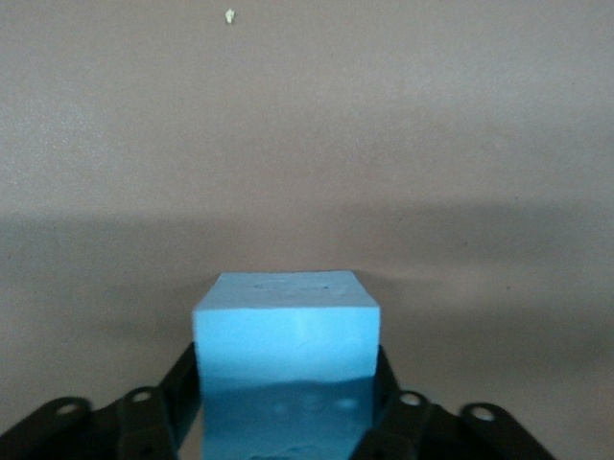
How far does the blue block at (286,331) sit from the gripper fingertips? roughly 2.0 in
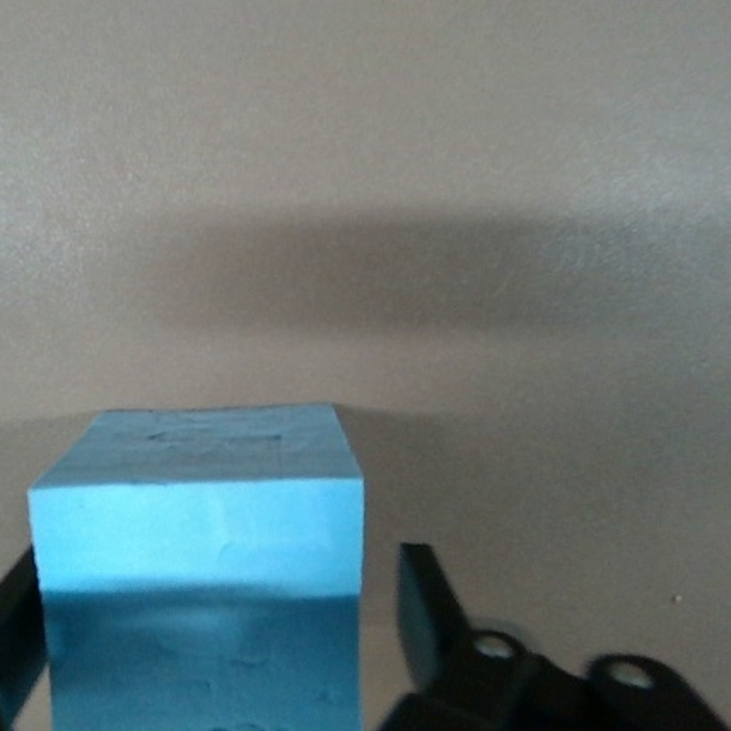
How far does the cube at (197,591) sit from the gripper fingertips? roughly 2.1 in
